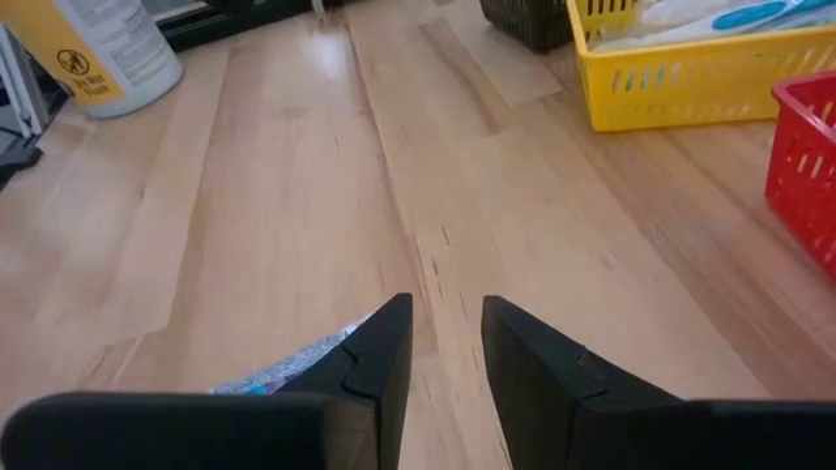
The red basket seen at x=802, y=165, relative to the gripper: left side or right side? Format: JSON
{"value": "right"}

In the wrist-mounted camera's frame, is an up or a down shift needed to point at the red basket? Format: JSON
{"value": "up"}

How far must you still advance to be level with the red basket? Give it in m. Format: JSON
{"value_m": 0.074}

